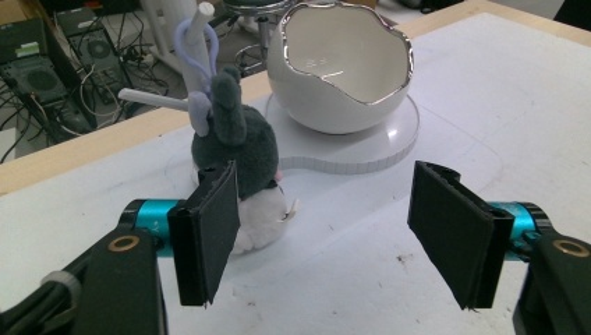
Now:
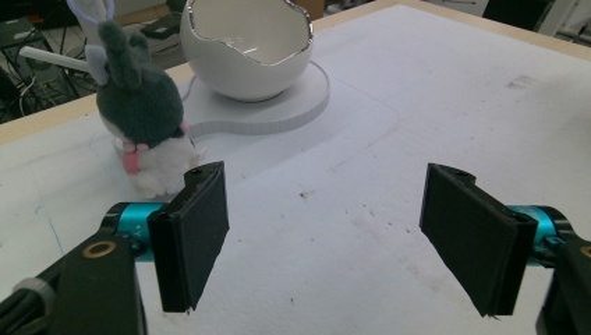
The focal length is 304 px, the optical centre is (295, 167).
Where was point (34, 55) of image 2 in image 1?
[132, 98]
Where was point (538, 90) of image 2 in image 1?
out of view
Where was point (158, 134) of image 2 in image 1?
[253, 188]
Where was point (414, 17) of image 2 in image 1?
[505, 30]
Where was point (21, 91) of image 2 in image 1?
[82, 78]
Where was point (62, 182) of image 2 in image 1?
hidden
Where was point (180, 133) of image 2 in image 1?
[274, 184]
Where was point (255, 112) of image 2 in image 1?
[341, 148]
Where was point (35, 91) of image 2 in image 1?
[94, 78]
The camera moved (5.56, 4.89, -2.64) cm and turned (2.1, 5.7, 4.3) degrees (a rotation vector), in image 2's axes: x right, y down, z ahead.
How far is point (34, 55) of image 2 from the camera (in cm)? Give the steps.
Match in image 1: (132, 98)
Lens distortion: small
Corrected for the turn = (132, 98) rotated by (-2.1, -5.7, -4.3) degrees = (87, 120)
Shift in y = 120 − 55 = 65 px
Pixels from centre = 120 − 167 = -47 px
Depth = (focal length × move down − pixels from centre × move ahead) ÷ shift = (304 × 4.89 − (-47) × (-2.64)) ÷ 65 = (1486.56 − 124.08) ÷ 65 = 1362.48 ÷ 65 = 21.0 cm
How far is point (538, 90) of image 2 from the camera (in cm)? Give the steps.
Match in image 1: out of view, so can't triangulate
Depth by eye ≈ 38.1 cm
